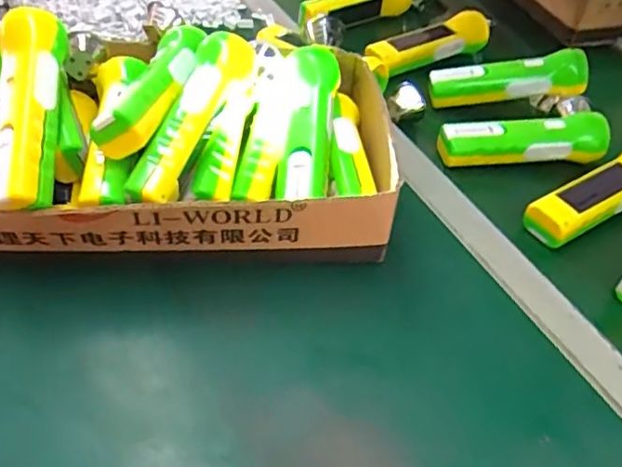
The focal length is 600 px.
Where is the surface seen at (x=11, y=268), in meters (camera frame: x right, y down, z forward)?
(-0.239, 0.028, 0.471)

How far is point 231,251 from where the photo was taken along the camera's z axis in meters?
0.475

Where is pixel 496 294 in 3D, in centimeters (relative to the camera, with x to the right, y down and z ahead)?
(14.8, 4.9, 49.2)

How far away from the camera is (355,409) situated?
1.373 feet

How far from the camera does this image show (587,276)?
59.1 cm

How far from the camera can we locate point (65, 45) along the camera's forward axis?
19.39 inches

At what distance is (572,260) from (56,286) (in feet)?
1.534

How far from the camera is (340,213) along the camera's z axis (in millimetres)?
453

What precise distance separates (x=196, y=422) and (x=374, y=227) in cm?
19.6

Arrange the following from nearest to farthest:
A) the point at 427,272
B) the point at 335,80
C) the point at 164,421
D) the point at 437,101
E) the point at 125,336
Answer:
the point at 164,421
the point at 125,336
the point at 427,272
the point at 335,80
the point at 437,101

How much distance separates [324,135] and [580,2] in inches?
18.90

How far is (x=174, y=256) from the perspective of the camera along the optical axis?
472mm

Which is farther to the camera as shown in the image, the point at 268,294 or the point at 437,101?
the point at 437,101

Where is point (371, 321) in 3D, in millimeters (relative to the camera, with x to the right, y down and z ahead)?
(46, 67, 464)

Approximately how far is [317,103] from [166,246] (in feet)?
0.587

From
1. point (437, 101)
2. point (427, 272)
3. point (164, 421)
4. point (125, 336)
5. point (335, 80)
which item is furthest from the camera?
point (437, 101)

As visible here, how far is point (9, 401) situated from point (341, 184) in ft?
0.983

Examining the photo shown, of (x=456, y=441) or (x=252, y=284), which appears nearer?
(x=456, y=441)

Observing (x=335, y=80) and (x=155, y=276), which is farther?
(x=335, y=80)

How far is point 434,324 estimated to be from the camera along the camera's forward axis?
47.0 cm

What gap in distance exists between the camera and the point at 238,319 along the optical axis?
17.56 inches

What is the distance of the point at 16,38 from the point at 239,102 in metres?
0.183

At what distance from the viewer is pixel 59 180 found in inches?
19.01
